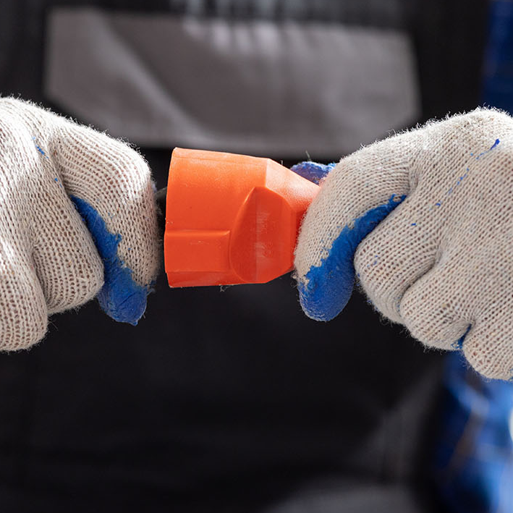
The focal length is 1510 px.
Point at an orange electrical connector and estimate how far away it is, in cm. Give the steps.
Location: (231, 218)
Opposite edges: (166, 237), (318, 189)
Span in the image = √((318 - 166)² + (237 - 189)²) = 159 px
Actual span ≈ 5.5 cm
Depth = focal length · actual span / span in the image = 1510 · 5.5 / 159 = 52.2 cm
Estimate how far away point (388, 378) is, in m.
0.737
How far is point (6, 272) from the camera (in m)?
0.527
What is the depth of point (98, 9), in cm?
71.2
